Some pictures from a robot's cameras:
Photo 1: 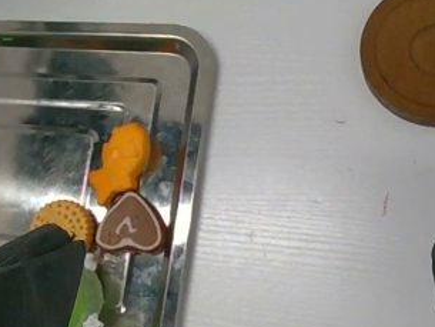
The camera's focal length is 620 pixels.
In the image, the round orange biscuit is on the left.
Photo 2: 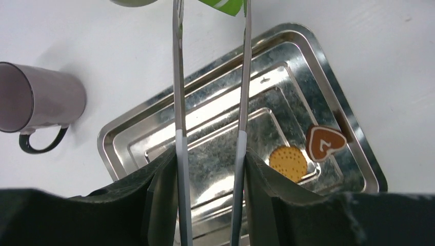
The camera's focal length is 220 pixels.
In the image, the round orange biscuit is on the right.
